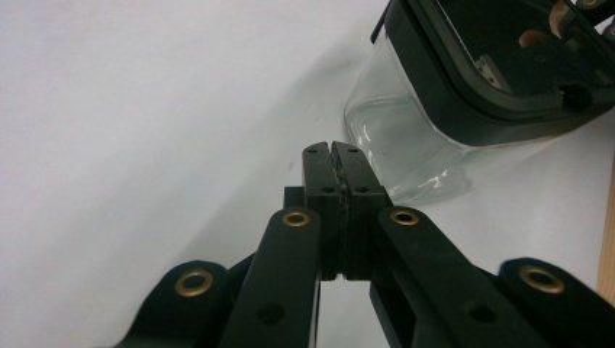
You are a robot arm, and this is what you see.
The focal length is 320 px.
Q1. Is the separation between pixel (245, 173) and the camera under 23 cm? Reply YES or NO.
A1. YES

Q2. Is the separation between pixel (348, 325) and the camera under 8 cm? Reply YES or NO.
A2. NO

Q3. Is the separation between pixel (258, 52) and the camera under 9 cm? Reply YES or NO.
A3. NO

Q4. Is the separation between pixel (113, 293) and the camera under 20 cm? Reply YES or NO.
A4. YES

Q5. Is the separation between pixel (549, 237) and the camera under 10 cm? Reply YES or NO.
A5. NO

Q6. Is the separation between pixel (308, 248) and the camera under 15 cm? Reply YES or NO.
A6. YES

